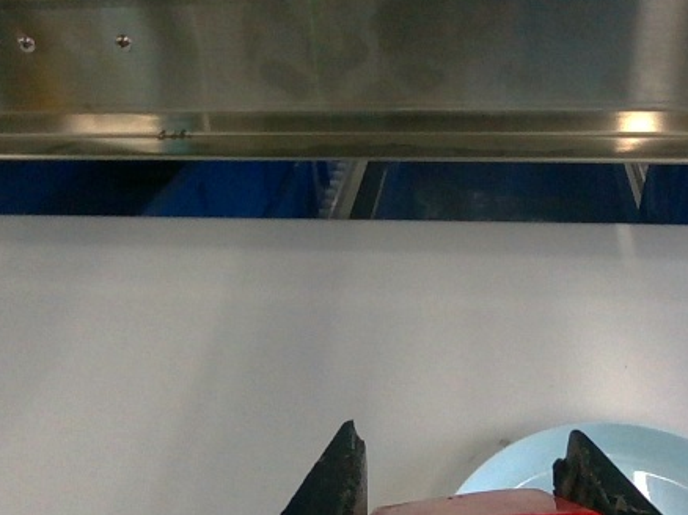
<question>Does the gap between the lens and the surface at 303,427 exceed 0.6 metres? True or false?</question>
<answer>False.</answer>
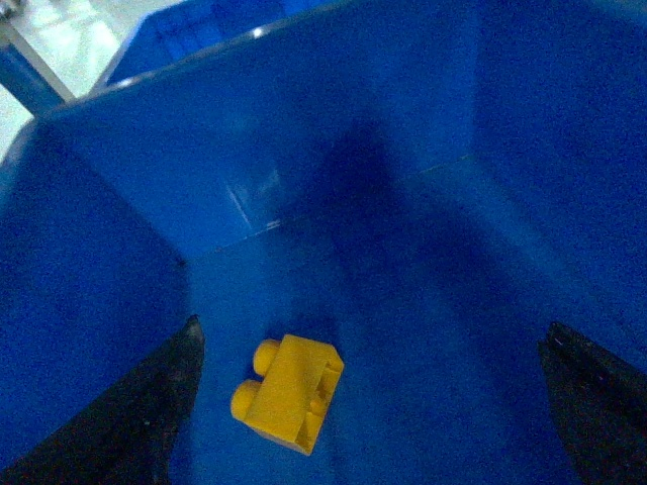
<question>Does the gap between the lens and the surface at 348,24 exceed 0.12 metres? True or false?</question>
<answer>True.</answer>
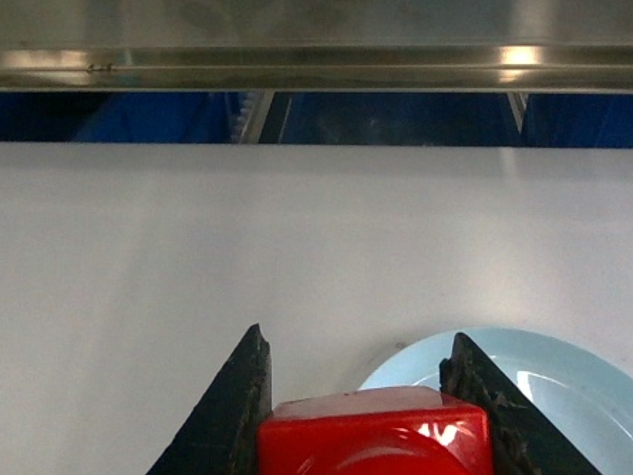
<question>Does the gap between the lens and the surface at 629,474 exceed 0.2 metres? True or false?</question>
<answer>True.</answer>
